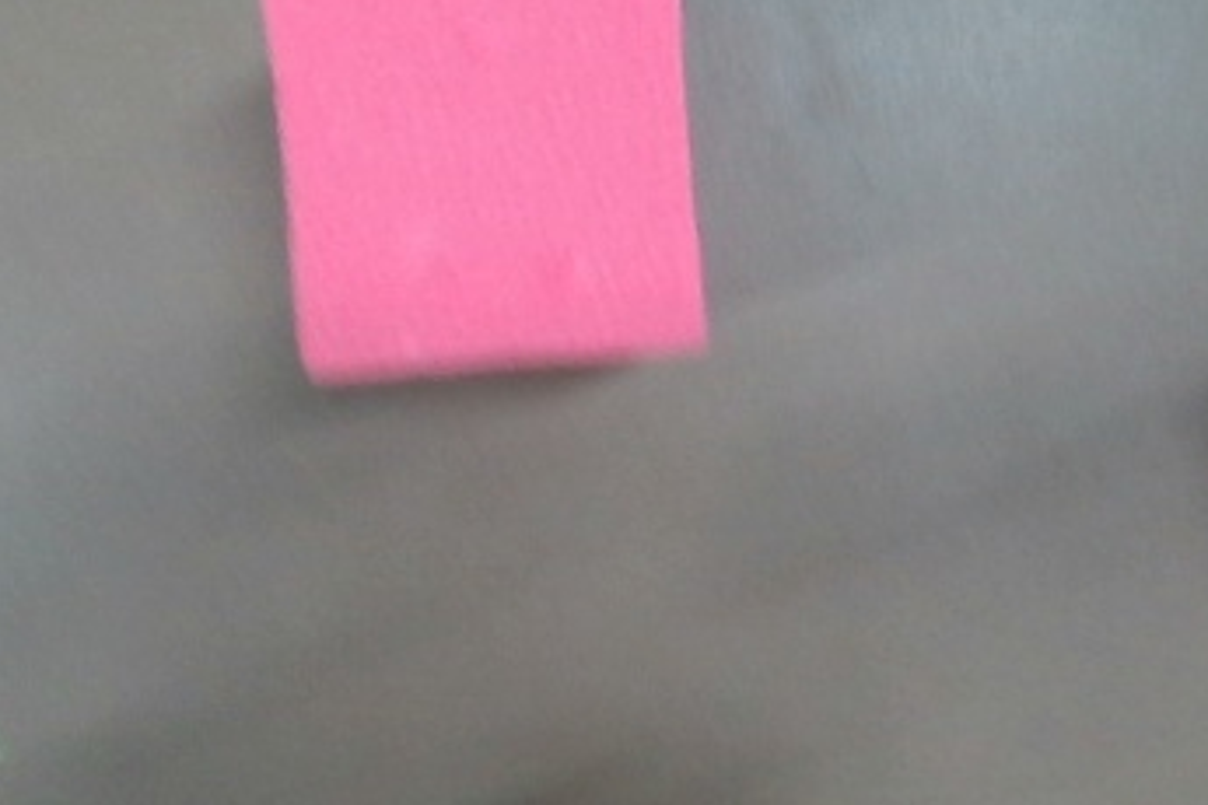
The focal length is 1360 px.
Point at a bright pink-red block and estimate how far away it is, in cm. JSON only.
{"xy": [484, 134], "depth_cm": 19.3}
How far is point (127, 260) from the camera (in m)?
0.254
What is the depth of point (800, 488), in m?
0.259
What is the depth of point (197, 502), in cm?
26.1
